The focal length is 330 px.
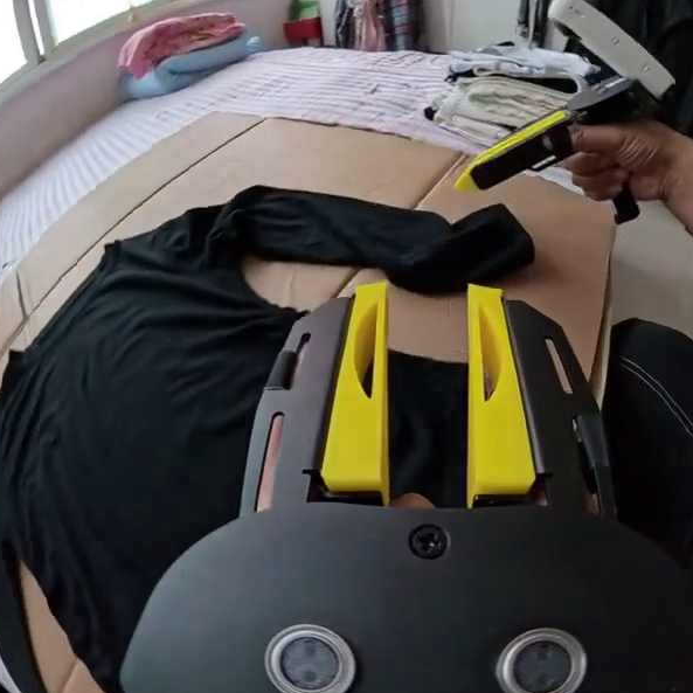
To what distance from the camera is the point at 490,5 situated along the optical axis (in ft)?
3.728

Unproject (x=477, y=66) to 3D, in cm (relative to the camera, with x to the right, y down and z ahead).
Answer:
(26.4, -61.6, 50.7)

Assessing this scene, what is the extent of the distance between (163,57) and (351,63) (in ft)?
3.622

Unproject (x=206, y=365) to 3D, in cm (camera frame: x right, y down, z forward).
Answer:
(-17.4, 2.7, 39.8)

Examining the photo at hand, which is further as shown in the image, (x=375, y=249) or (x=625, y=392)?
(x=375, y=249)

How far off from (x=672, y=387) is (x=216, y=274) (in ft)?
2.017

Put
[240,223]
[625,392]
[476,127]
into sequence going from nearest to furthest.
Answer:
[625,392]
[240,223]
[476,127]

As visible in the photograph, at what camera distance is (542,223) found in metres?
0.426

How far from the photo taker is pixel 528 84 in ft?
1.559

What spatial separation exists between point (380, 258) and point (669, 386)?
401 mm

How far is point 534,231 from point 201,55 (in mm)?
2036

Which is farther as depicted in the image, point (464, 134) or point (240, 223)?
point (464, 134)

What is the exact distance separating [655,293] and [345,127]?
153.0 centimetres

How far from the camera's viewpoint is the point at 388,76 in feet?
3.092

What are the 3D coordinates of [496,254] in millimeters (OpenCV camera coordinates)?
(195, -119, 386)

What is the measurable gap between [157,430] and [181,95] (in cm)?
172.7

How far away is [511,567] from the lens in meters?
0.045

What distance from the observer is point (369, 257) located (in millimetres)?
431

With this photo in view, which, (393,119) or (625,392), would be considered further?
(393,119)

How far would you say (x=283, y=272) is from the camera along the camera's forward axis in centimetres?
46.4

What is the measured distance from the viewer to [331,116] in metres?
0.759

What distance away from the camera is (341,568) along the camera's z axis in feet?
0.169

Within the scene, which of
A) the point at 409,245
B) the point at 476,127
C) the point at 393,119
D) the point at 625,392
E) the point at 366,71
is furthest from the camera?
the point at 366,71
